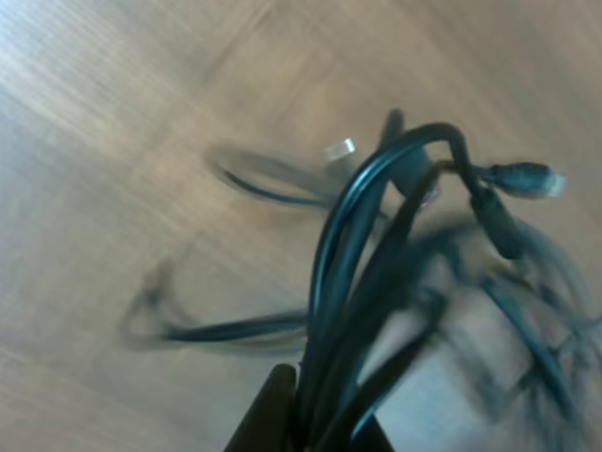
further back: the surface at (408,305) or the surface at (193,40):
The surface at (408,305).
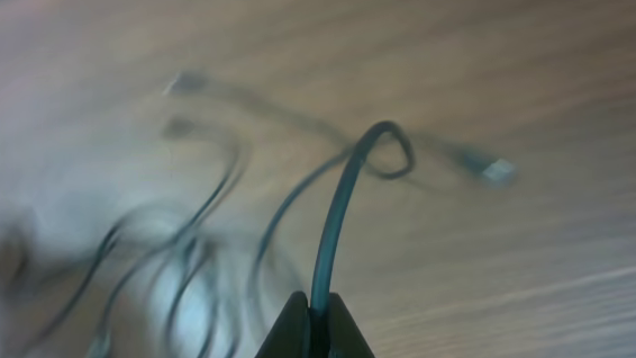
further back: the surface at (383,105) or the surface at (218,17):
The surface at (218,17).
